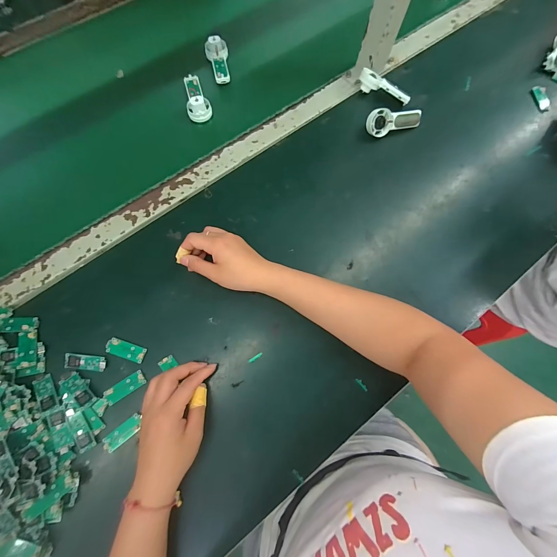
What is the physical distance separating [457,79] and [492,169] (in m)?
0.188

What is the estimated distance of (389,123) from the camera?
44.8cm

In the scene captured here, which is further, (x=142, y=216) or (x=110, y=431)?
(x=142, y=216)

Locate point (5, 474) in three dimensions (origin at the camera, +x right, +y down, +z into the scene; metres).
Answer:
(-0.287, 0.207, 0.294)

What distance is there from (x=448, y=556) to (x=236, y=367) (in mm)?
255

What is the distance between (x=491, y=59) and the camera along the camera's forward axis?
1.700ft

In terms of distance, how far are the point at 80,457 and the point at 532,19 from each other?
1041 mm

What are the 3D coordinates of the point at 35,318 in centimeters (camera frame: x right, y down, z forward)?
(-32.1, 5.3, 36.9)

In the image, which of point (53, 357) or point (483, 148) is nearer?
point (53, 357)

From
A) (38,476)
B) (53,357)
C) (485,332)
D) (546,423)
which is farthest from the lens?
(485,332)

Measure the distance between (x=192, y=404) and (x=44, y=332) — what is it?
22.8 cm

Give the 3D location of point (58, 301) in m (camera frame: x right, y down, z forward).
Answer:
(-0.301, 0.031, 0.382)

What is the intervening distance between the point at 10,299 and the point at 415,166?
624 mm

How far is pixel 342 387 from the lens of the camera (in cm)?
36.2

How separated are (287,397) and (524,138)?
0.576 meters

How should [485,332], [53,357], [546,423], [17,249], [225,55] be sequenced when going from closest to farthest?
[546,423] → [53,357] → [17,249] → [225,55] → [485,332]

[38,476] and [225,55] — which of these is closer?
[38,476]

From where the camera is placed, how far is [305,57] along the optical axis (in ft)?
1.756

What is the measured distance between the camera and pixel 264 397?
14.23 inches

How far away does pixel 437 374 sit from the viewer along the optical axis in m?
0.278

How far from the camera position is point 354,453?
423 mm

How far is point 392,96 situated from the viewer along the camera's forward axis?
46.5 cm

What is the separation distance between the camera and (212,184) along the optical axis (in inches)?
17.24
